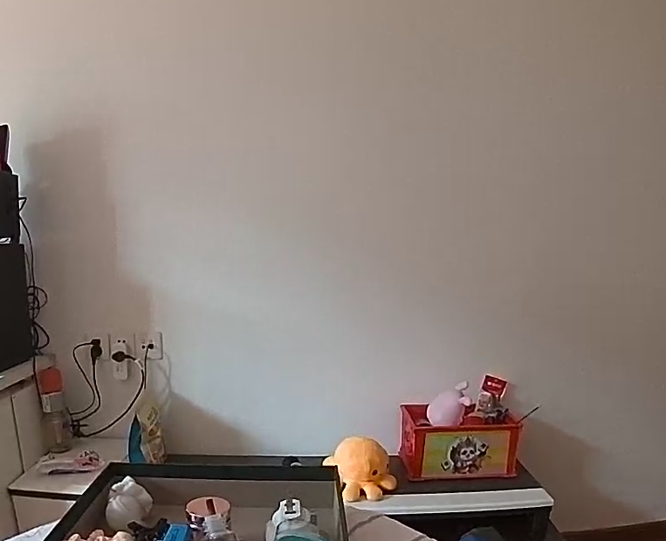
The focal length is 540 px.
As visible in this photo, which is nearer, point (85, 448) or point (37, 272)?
point (85, 448)

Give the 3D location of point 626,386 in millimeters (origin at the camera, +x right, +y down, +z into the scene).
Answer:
(1022, 331, 1622)

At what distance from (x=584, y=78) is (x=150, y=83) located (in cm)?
141.0

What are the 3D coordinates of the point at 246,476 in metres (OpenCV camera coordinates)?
(-0.096, 0.235, 0.578)

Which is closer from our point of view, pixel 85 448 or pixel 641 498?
pixel 85 448

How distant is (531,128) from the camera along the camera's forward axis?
161.0cm

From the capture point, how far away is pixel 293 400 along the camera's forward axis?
1553mm

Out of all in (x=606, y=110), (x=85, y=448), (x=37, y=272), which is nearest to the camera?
(x=85, y=448)

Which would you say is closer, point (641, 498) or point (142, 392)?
point (142, 392)

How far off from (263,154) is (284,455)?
0.898 metres

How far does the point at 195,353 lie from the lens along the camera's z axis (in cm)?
153.6

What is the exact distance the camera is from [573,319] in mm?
1609

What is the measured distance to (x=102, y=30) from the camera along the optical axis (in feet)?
5.013

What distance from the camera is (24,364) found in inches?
53.57

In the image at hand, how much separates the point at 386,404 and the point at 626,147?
1210 mm

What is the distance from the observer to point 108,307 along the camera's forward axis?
1520mm

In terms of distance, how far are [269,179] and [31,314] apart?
0.850 m

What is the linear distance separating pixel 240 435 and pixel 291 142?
0.889 meters

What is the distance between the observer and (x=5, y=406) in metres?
1.187

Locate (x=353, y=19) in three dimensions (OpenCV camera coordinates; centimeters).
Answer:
(9.6, -79.7, 157.9)

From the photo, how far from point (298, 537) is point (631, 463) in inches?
66.50

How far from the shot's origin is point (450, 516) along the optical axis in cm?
120.3

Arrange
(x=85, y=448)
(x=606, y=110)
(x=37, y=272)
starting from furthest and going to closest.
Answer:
(x=606, y=110) > (x=37, y=272) > (x=85, y=448)
